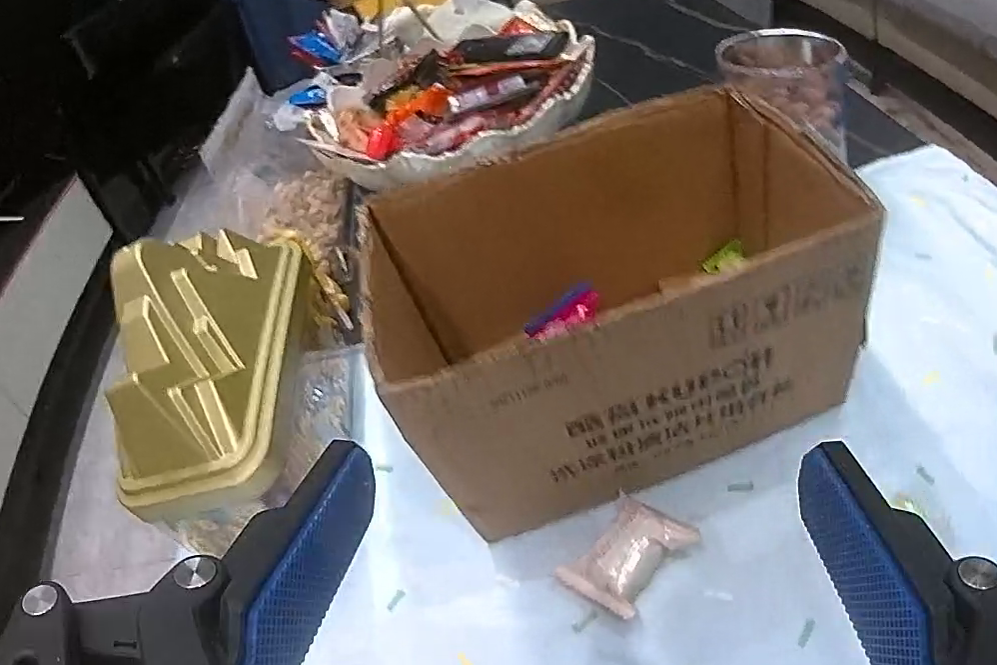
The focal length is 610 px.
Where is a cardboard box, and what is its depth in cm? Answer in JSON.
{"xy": [690, 363], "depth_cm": 26.7}
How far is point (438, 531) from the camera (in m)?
0.34
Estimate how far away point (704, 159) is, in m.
0.38
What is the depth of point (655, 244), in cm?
41.1
